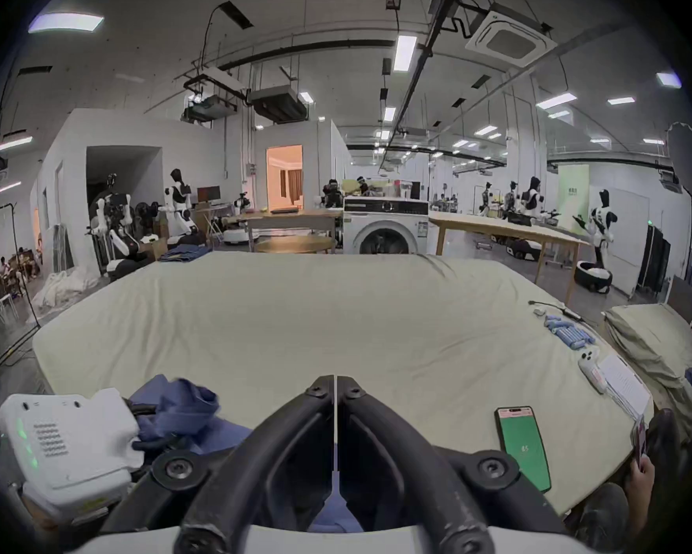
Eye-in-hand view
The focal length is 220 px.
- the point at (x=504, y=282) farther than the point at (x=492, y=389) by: 46.6 cm.
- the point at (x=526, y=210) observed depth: 310.7 cm.
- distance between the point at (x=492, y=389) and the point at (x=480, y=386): 2.5 cm.
